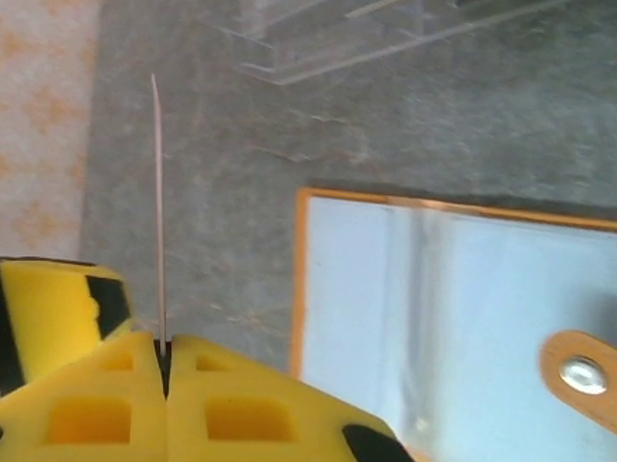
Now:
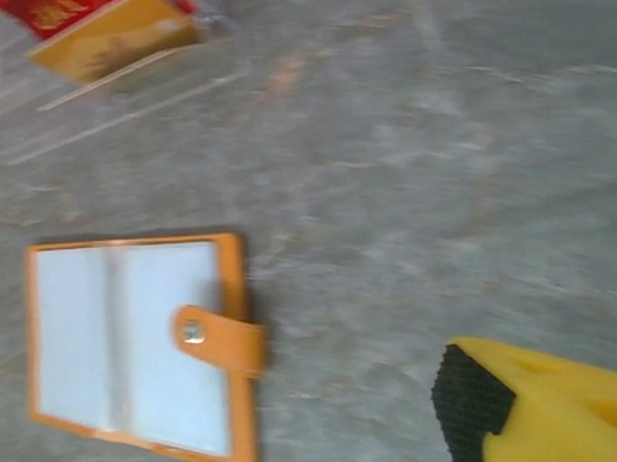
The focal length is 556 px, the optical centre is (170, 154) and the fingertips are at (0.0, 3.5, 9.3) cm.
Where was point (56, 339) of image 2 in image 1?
[330, 307]
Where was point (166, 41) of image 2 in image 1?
out of view
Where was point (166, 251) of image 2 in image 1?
[526, 234]
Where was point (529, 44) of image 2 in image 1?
out of view
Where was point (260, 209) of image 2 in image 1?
out of view
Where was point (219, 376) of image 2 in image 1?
[614, 446]
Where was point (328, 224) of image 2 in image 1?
out of view
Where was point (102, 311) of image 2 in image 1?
[404, 292]
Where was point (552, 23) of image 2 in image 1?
out of view
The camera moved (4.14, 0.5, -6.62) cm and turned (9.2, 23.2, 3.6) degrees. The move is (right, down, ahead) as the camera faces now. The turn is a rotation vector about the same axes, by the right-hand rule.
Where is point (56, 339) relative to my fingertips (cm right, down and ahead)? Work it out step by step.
Match in image 1: (330, 307)
Lens distortion: small
With the camera's turn undone = (330, 307) rotated by (-9.2, -23.2, -3.6) degrees = (115, 398)
Parallax in x = 115 - 56 = 59 px
Pixels from centre = 115 - 170 = -55 px
Depth = (focal length * move right - pixels from centre * move ahead) / parallax = (556 * 4.14 - (-55) * (-6.62)) / 59 = (2301.84 - 364.1) / 59 = 1937.74 / 59 = 32.8 cm
Right of the camera = (x - centre x) * depth / focal length = (56 - 170) * 32.8 / 556 = -6.7 cm
Down from the camera = (y - centre y) * depth / focal length = (339 - 154) * 32.8 / 556 = 10.9 cm
Offset = (right, down, depth) - fingertips = (-6.7, 10.9, 32.8) - (0.0, 3.5, 9.3) = (-6.7, 7.4, 23.5) cm
Would closing now pinch that exact spot? no
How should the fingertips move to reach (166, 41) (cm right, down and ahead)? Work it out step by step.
Match in image 1: out of view, so can't triangulate
Depth by eye ~ 26.9 cm
Right of the camera = (x - centre x) * depth / focal length = (166 - 170) * 26.9 / 556 = -0.2 cm
Down from the camera = (y - centre y) * depth / focal length = (41 - 154) * 26.9 / 556 = -5.5 cm
Offset = (right, down, depth) - fingertips = (-0.2, -5.5, 26.9) - (0.0, 3.5, 9.3) = (-0.2, -9.0, 17.6) cm
Would closing now pinch that exact spot? no
